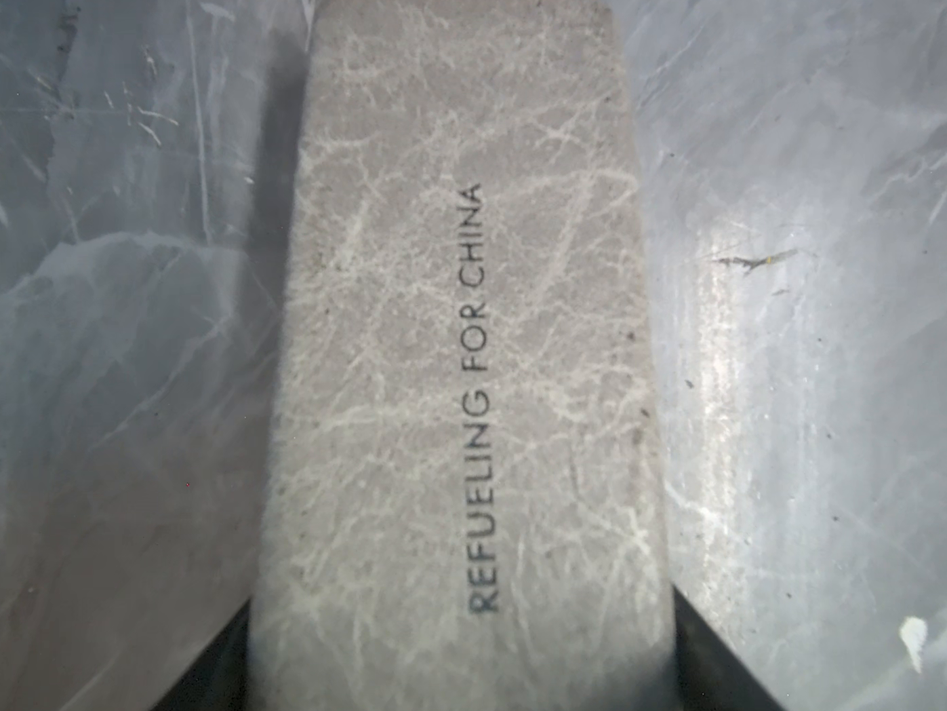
Determine, in the wrist camera frame, whether the TCP must shift up or down to point straight at the flat grey eyeglass case near (467,320).
up
How far ahead, along the approach direction, is the flat grey eyeglass case near (467,320) from the gripper fingers in centimeters? Leave out the unit.
1.3
